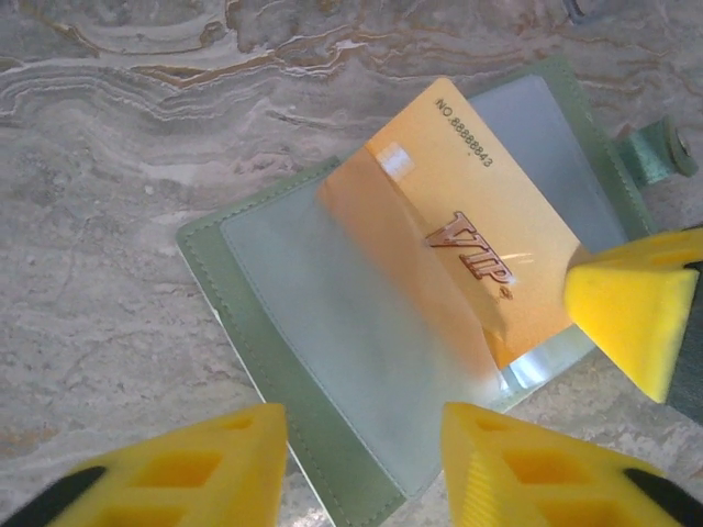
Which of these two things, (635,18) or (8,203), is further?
(635,18)

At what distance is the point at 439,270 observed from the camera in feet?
0.47

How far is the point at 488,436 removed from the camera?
73mm

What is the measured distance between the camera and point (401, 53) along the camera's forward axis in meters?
0.16

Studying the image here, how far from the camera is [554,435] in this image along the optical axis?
0.236 ft

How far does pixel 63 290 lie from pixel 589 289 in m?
0.15

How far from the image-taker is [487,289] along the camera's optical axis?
0.452ft

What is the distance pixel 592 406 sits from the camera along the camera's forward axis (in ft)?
0.52

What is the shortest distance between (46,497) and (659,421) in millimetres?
193

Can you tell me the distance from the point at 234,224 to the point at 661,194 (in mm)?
172

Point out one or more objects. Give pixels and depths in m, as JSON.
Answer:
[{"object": "card holder", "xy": [244, 325], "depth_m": 0.134}]

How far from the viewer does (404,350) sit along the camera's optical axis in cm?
14.3

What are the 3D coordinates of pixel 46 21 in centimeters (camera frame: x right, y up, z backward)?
(-9.5, 7.4, -13.0)

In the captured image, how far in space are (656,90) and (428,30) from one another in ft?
0.35

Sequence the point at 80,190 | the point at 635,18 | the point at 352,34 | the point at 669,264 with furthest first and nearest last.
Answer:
the point at 635,18
the point at 352,34
the point at 80,190
the point at 669,264

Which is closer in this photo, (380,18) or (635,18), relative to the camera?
(380,18)

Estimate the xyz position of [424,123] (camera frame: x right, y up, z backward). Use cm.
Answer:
(2.1, 4.3, -13.1)

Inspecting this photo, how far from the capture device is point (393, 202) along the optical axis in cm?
13.9
